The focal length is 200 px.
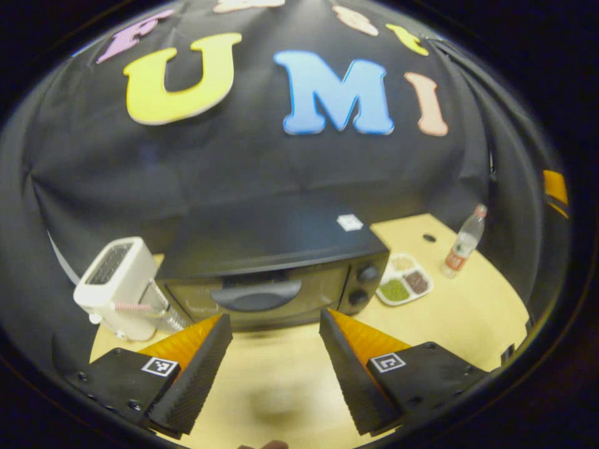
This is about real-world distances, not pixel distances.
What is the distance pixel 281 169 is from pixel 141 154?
1.324 feet

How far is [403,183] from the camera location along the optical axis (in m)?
0.640

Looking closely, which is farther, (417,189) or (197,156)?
(417,189)

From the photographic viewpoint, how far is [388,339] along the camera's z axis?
9.1 centimetres

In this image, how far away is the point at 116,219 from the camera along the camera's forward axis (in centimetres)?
45.1

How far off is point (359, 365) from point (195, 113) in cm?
56.7

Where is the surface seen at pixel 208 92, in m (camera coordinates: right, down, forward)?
(-0.205, -0.372, 0.348)

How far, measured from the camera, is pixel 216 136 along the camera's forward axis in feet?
1.421

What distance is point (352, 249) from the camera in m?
0.246

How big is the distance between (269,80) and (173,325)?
2.206 ft

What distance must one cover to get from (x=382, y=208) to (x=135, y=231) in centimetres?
86.9

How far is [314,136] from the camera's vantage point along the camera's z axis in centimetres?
49.5

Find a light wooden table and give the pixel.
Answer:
(457, 311)

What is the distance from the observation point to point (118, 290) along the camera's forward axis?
0.218 meters

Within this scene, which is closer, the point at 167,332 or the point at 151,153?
the point at 167,332

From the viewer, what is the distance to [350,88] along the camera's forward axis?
431 millimetres

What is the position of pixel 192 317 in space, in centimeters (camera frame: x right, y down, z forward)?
(-16.1, 16.6, 24.6)

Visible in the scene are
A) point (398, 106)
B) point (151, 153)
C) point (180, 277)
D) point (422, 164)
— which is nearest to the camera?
point (180, 277)
